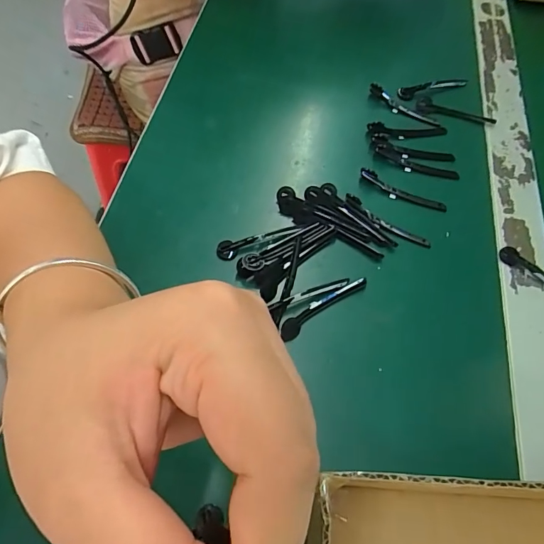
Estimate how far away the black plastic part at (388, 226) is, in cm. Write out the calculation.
Endpoints: (345, 198), (427, 248)
True size ≈ 7.4 cm
Apparent size = √((427 - 345)² + (248 - 198)²) = 96 px
Focal length ≈ 410 px
Distance = focal length × true size / apparent size = 410 × 7.4 / 96 = 31.6 cm
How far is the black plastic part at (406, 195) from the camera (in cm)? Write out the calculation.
Endpoints: (359, 171), (445, 212)
True size ≈ 7.6 cm
Apparent size = √((445 - 359)² + (212 - 171)²) = 95 px
Distance = focal length × true size / apparent size = 410 × 7.6 / 95 = 32.8 cm
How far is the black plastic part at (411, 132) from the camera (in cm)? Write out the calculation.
Endpoints: (366, 128), (446, 134)
True size ≈ 7.1 cm
Apparent size = √((446 - 366)² + (134 - 128)²) = 80 px
Distance = focal length × true size / apparent size = 410 × 7.1 / 80 = 36.4 cm
